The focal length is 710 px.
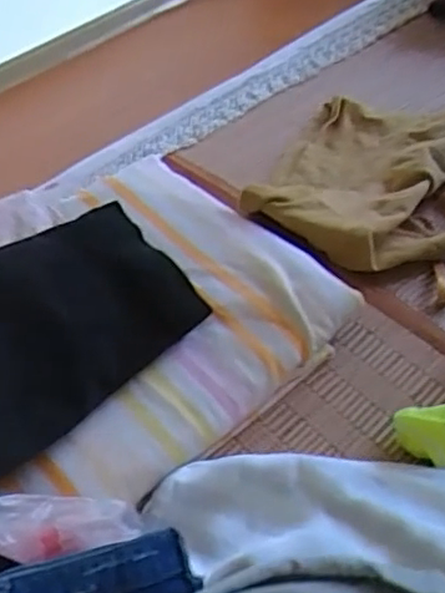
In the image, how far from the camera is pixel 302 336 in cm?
61.8

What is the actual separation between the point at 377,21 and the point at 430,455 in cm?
79.4

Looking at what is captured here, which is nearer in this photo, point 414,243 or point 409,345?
point 409,345

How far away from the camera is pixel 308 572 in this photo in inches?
16.26

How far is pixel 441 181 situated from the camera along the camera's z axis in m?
0.79

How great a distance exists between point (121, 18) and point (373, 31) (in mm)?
1431

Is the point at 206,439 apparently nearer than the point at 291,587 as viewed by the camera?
No

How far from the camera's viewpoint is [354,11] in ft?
3.98

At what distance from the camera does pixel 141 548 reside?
451mm

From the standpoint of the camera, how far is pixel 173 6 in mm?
2395

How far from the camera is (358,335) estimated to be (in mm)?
645

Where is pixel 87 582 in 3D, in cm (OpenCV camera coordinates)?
(-8.5, 18.1, 43.2)

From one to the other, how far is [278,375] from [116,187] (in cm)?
27.5

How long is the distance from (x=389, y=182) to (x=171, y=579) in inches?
19.75

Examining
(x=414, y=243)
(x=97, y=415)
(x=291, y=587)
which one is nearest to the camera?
(x=291, y=587)

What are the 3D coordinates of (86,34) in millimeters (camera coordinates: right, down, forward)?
(-408, -783, 2178)

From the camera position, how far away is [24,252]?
602 millimetres

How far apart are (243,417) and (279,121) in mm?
462

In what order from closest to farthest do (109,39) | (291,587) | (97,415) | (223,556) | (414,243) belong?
1. (291,587)
2. (223,556)
3. (97,415)
4. (414,243)
5. (109,39)

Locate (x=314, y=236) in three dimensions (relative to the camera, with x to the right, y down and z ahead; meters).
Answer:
(0.091, -0.059, 0.702)

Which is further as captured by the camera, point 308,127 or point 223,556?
point 308,127

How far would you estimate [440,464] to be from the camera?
0.53 meters

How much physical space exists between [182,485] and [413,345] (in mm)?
249
